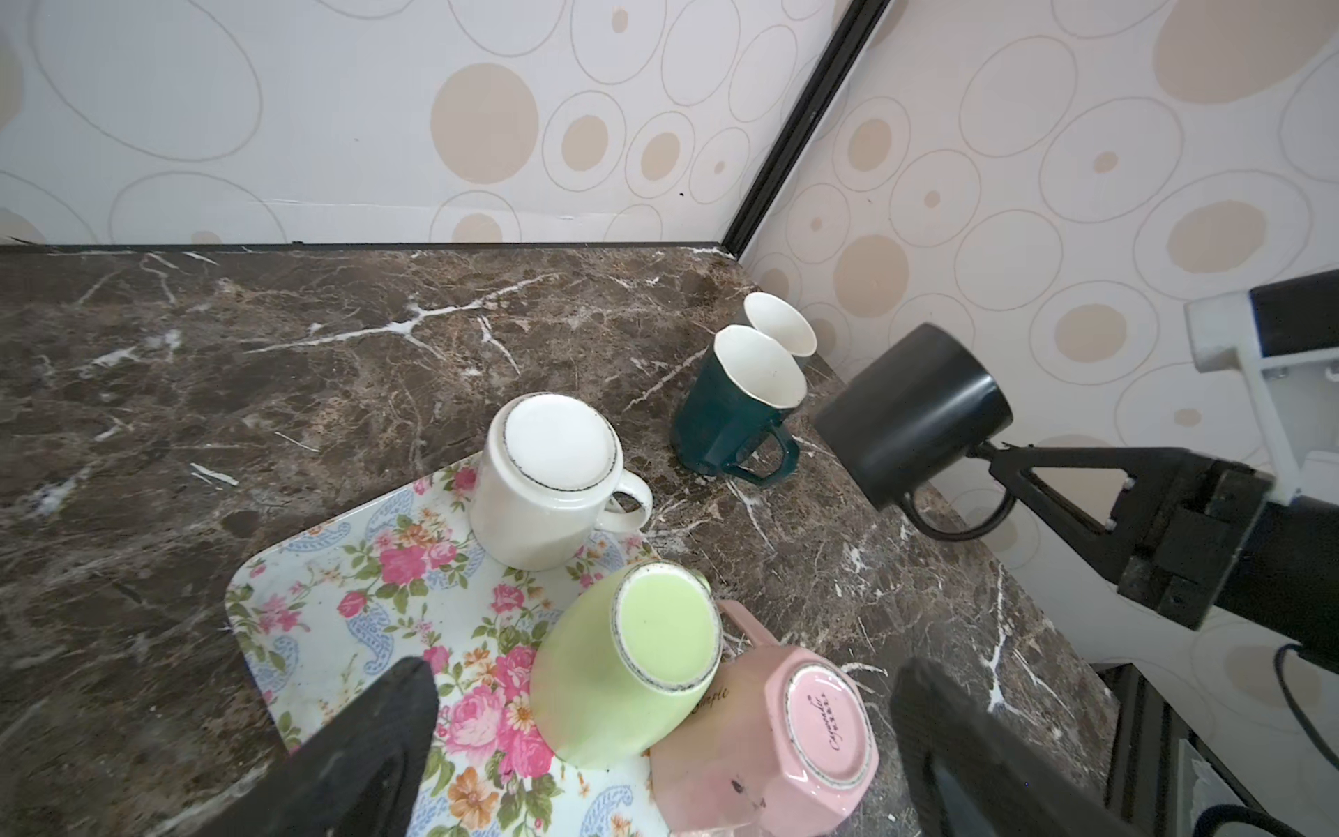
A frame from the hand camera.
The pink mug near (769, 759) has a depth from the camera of 20.3 centimeters.
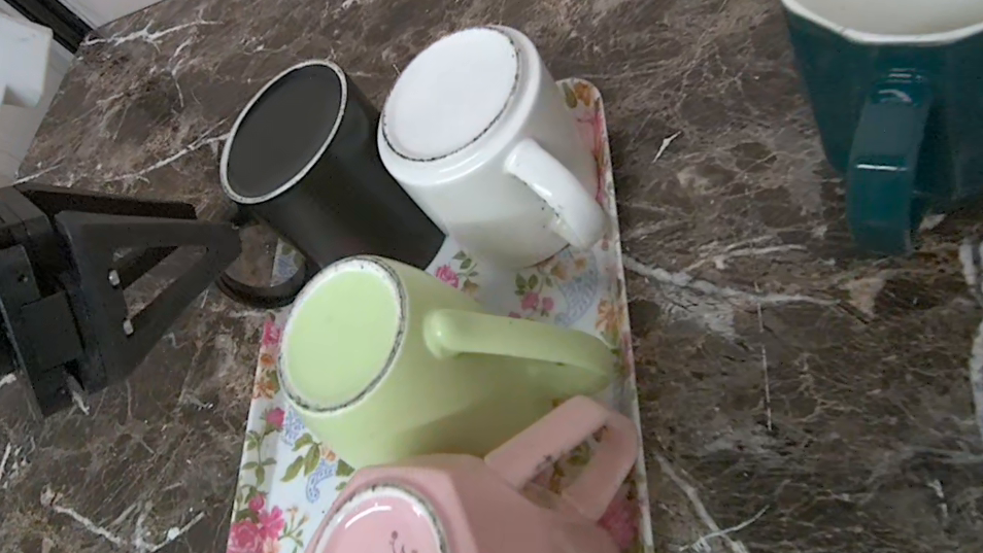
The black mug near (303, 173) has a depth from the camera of 30.9 centimeters.
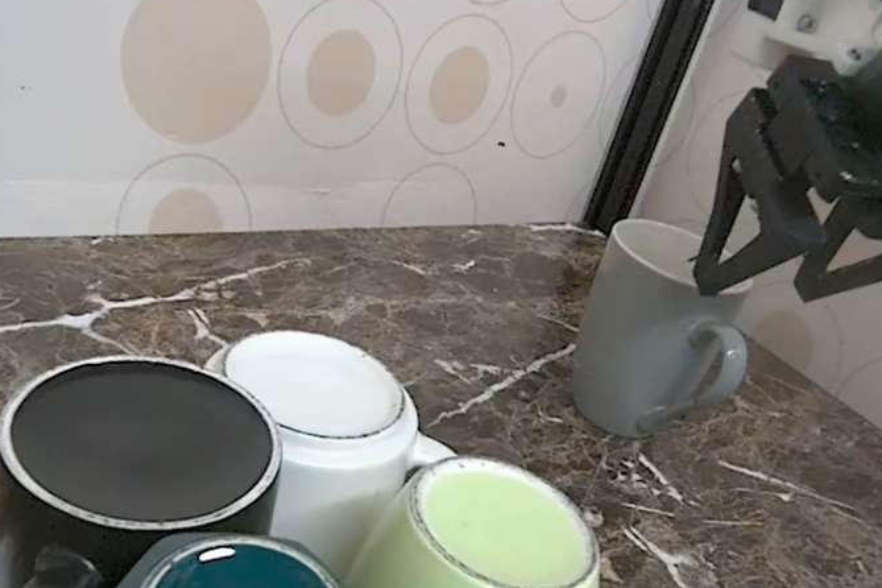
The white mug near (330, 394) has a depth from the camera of 32.5 centimeters.
